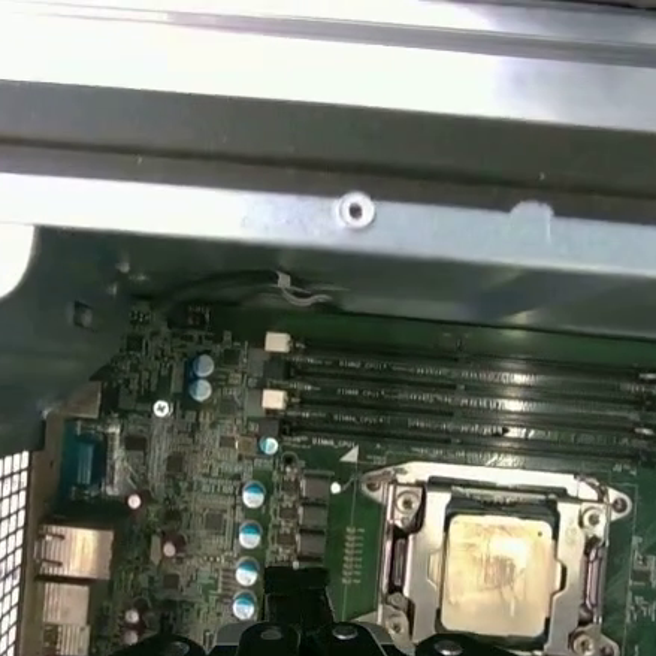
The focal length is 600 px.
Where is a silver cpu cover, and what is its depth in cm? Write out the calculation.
Location: (493, 552)
Opposite edges: (383, 556), (603, 574)
Size in pixels = sqrt((603 - 383)^2 + (574 - 556)^2) = 221 px
True size ≈ 8.2 cm
Distance from the camera = focal length * true size / size in pixels = 600 * 8.2 / 221 = 22.3 cm
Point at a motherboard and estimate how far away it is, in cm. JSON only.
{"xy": [520, 489], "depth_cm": 22.2}
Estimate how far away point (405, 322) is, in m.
0.221
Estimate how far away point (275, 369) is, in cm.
20.9
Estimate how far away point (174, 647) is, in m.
0.108
